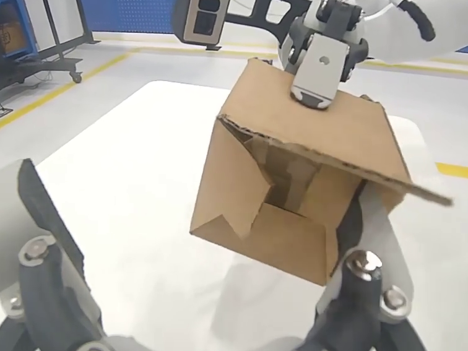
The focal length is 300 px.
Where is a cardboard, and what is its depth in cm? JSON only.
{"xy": [255, 177], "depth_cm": 11.7}
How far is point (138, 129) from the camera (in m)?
0.548
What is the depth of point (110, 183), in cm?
42.3
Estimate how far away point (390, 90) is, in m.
2.199
